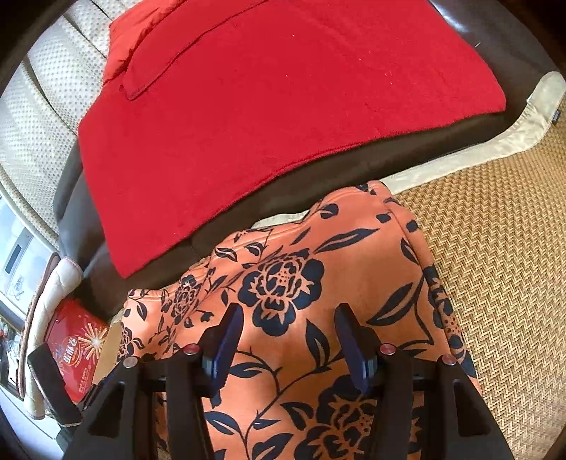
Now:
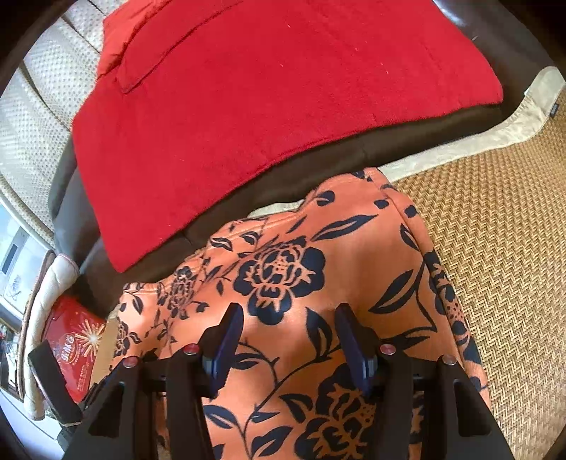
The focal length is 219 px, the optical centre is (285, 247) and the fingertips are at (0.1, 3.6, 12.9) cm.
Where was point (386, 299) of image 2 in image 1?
[385, 312]
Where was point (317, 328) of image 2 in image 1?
[315, 340]
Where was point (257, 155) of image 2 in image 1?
[262, 166]
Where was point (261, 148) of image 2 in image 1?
[266, 159]
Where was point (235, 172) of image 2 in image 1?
[240, 182]
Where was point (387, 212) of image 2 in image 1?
[389, 226]
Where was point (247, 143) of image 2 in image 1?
[251, 153]
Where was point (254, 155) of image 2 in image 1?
[259, 166]
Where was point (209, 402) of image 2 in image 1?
[211, 407]
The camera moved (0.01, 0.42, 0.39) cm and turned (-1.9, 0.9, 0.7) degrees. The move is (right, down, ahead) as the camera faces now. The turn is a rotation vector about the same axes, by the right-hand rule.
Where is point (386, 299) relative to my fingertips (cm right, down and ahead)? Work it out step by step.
In image 1: (385, 312)
Lens distortion: too large to triangulate
Depth ~ 11.1 cm
Right of the camera ~ 5.7 cm
Down from the camera ~ 2.9 cm
From the fingertips = (right, down, depth) - fingertips = (5.7, 2.9, 11.1) - (0.1, 3.6, 12.9) = (5.6, -0.7, -1.8) cm
Is that point where the fingertips would close? no
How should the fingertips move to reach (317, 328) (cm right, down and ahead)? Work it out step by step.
In image 1: (315, 340)
Lens distortion: small
With the camera's turn undone = (315, 340) rotated by (1.9, -0.9, -0.7) degrees = (312, 331)
Parallax in x = 312 - 317 = -5 px, too small to triangulate
Depth ~ 12.7 cm
Right of the camera ~ 2.0 cm
Down from the camera ~ 5.0 cm
From the fingertips = (right, down, depth) - fingertips = (2.0, 5.0, 12.7) - (0.1, 3.6, 12.9) = (1.9, 1.4, -0.2) cm
Is that point where the fingertips would close? maybe
